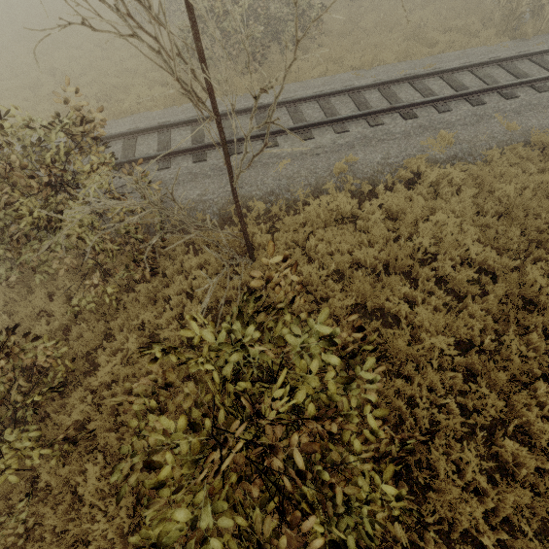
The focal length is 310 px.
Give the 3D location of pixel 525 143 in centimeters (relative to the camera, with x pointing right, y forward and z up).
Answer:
(677, 821, 356)

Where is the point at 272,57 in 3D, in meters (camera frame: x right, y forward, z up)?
(-0.09, 12.56, 9.03)

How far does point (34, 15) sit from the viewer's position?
1967 centimetres

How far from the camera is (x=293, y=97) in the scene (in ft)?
31.7

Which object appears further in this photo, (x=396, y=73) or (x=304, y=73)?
(x=304, y=73)

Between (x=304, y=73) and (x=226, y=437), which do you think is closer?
(x=226, y=437)

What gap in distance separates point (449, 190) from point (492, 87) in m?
4.16

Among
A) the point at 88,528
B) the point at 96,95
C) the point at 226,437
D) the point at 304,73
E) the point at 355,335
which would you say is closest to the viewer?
the point at 226,437

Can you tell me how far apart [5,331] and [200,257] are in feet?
12.3

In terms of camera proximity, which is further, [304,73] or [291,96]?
[304,73]

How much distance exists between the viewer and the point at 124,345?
6130mm

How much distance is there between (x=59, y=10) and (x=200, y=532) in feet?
98.1

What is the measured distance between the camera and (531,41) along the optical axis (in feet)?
36.2

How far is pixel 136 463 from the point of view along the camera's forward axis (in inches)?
119

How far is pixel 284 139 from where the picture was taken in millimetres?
8859

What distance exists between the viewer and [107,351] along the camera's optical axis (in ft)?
20.1

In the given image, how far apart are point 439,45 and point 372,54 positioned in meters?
3.07

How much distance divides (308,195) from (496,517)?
6898 mm

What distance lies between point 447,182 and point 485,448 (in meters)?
6.06

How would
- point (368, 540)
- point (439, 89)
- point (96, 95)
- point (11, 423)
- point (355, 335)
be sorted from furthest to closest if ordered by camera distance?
point (96, 95), point (439, 89), point (11, 423), point (355, 335), point (368, 540)

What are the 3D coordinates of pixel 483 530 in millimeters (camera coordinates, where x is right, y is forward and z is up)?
(2833, 4345, -3455)

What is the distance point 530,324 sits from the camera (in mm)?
5801

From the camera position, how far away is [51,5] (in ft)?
65.0
